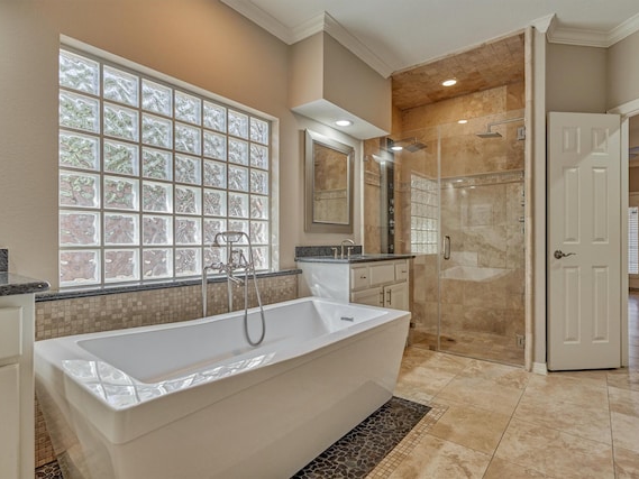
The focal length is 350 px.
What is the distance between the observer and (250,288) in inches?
101

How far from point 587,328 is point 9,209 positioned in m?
3.77

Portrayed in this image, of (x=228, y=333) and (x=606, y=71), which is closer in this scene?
(x=228, y=333)

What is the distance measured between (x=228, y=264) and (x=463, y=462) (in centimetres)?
162

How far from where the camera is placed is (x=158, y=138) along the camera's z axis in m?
2.15

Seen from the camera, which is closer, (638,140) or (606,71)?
(606,71)

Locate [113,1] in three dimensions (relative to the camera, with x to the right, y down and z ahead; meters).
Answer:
(-1.09, -1.26, 1.87)

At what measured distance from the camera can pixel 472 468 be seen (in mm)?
1558

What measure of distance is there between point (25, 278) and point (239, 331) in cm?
114

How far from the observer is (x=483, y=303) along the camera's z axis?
3.53 meters

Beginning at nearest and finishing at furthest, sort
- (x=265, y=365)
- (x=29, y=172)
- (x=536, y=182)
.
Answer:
(x=265, y=365), (x=29, y=172), (x=536, y=182)

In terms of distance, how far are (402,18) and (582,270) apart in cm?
242

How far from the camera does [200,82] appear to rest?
7.42ft

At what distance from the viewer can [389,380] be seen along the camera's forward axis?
2128 mm

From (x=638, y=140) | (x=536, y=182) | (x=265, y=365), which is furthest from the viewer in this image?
(x=638, y=140)

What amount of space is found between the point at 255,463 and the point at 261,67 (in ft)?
8.35

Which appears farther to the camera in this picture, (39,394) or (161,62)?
(161,62)

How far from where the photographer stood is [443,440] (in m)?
1.78

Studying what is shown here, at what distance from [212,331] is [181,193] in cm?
90

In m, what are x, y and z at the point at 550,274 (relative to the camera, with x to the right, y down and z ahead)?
(1.84, 0.28, 2.70)

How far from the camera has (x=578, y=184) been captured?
8.80ft

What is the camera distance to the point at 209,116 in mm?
2428

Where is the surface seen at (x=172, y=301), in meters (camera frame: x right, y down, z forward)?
(-0.87, 0.37, 2.08)
